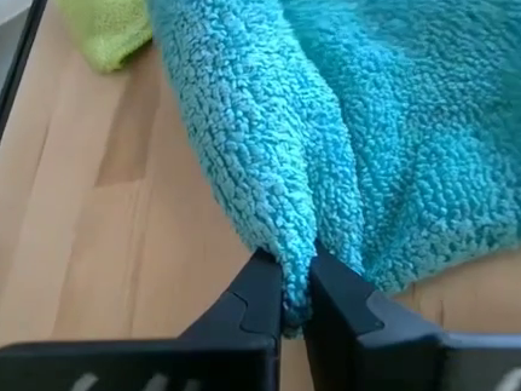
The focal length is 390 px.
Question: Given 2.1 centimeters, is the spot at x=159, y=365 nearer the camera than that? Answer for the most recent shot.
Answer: no

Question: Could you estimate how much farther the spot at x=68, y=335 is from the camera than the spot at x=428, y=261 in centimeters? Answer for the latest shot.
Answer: 3.9 centimeters

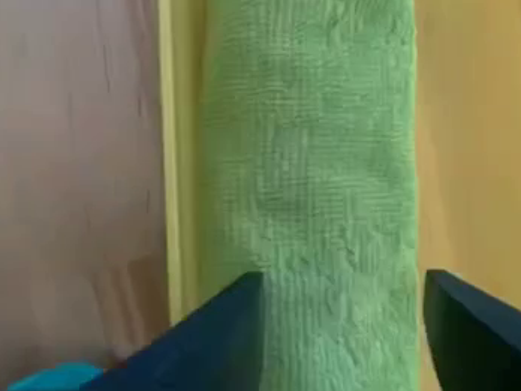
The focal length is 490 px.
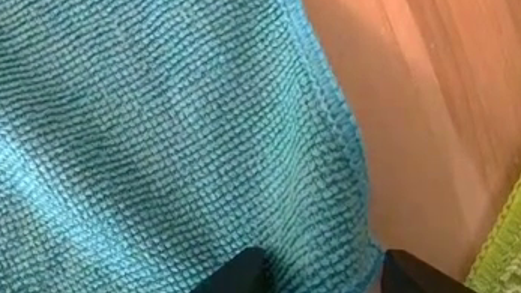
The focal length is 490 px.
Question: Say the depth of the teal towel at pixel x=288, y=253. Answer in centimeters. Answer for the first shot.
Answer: 9.2 centimeters

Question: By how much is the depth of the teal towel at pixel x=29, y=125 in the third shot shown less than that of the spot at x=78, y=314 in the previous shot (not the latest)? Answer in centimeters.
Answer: 2.1 centimeters

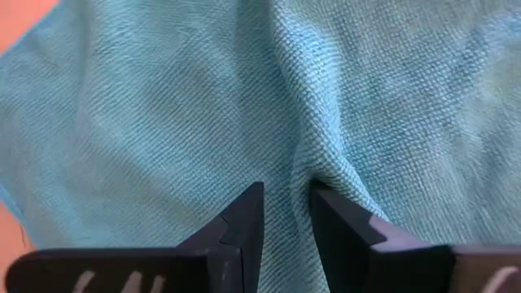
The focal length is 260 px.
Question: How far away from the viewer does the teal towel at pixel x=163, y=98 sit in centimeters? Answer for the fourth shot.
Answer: 12.4 centimeters

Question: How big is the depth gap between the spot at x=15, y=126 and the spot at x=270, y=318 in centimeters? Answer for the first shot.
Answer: 12.8 centimeters

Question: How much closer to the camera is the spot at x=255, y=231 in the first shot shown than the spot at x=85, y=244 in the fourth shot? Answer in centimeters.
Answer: 3.2 centimeters

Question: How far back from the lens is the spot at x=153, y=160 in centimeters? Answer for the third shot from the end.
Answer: 15.5 centimeters

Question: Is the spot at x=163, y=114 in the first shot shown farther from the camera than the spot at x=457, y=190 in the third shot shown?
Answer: yes

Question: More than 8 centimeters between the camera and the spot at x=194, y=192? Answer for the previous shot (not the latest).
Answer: yes

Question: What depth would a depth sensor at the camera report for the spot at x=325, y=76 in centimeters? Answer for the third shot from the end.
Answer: 11.7 centimeters

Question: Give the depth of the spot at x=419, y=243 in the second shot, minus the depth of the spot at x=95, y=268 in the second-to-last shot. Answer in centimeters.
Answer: 3.8 centimeters

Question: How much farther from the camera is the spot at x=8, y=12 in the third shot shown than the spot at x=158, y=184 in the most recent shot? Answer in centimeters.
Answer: 2.2 centimeters

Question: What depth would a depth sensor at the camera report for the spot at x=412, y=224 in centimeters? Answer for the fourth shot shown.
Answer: 10.6 centimeters

